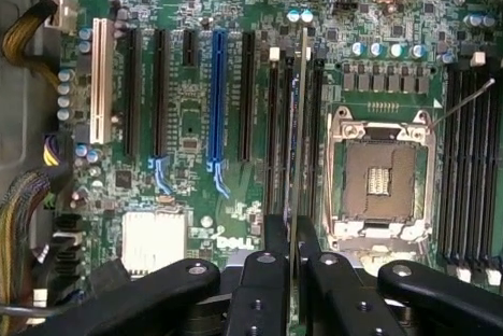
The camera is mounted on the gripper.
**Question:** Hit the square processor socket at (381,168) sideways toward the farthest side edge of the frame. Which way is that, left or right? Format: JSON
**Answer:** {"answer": "left"}

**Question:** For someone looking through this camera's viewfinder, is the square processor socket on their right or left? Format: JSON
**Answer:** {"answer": "right"}

